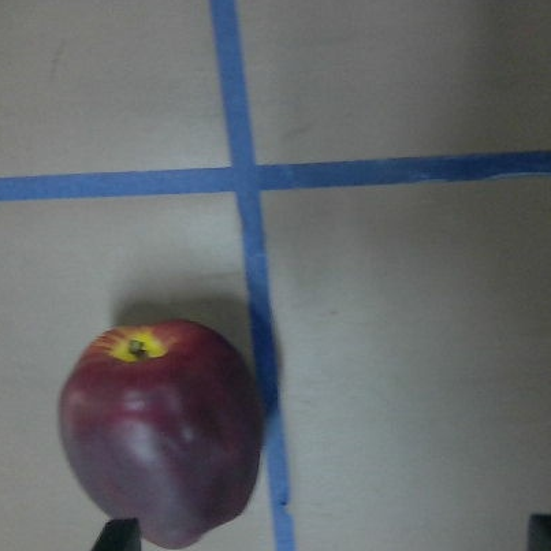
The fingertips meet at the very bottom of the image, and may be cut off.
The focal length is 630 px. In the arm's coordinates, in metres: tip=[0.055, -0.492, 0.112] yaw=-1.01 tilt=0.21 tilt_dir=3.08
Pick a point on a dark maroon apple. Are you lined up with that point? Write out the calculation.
Dark maroon apple: at (160, 409)
Spot straight below the gripper: (345, 359)
Error right in the picture ≈ -0.062 m
Error up in the picture ≈ 0.002 m
Picture right, in the arm's axes = (cos(yaw), sin(yaw)) = (cos(-1.01), sin(-1.01)) = (0.532, -0.847)
Picture up, in the arm's axes = (-sin(yaw), cos(yaw)) = (0.847, 0.532)
Move = error right × picture right + error up × picture up = -0.062 × (0.532, -0.847) + 0.002 × (0.847, 0.532) = (-0.031, 0.054) m
Target = tip + move = (0.055, -0.492) + (-0.031, 0.054) = (0.024, -0.438) m
Distance to move = √((-0.031)² + 0.054²) = 0.062 m
Lined up (within 0.02 m)? 0.062 ≥ 0.02, so no
